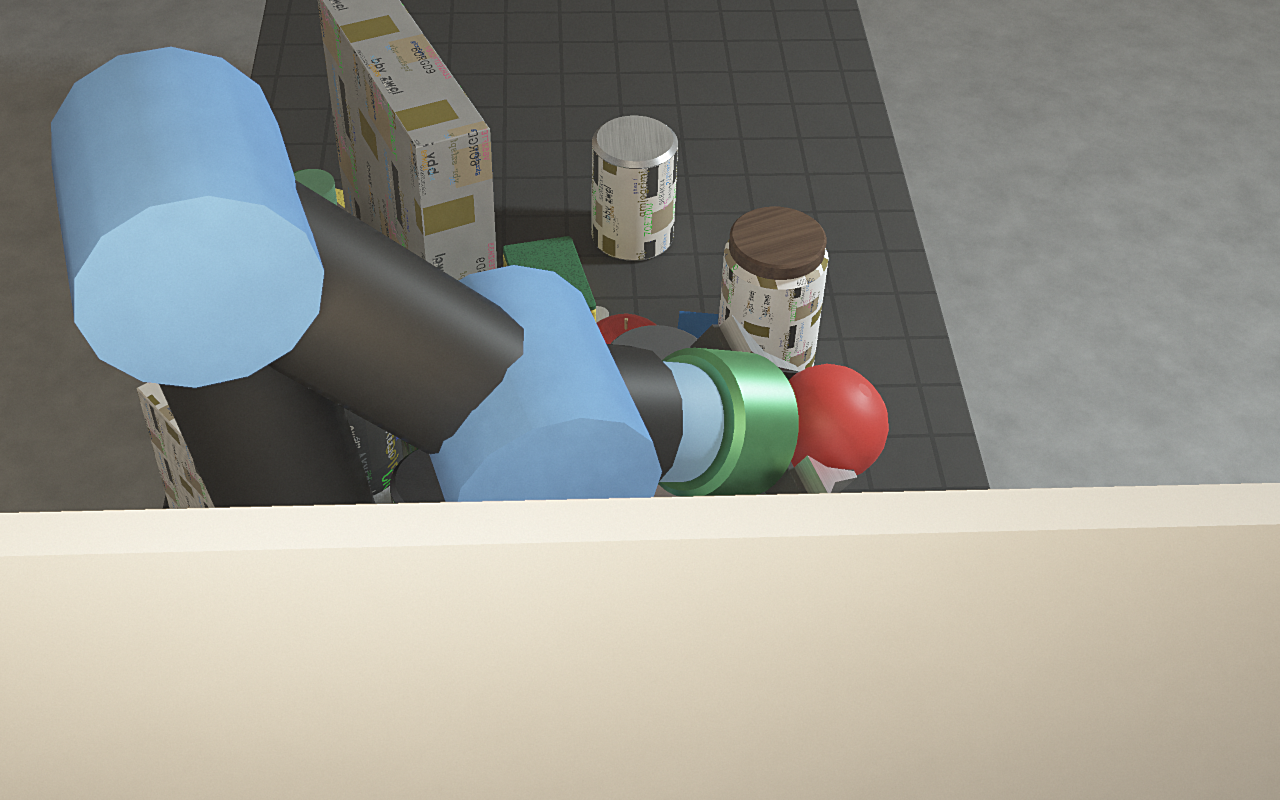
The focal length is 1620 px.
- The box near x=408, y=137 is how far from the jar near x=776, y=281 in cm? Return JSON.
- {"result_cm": 30}
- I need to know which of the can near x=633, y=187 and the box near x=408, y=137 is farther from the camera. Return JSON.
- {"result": "can"}
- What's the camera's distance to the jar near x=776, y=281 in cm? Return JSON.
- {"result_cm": 124}
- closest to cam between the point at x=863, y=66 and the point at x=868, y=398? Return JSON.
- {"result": "point at x=868, y=398"}
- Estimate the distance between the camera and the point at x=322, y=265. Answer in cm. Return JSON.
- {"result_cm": 69}
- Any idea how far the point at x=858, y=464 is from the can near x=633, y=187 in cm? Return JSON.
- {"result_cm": 52}
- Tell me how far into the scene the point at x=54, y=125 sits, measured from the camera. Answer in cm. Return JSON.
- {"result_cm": 70}
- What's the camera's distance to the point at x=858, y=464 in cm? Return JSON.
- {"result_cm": 92}
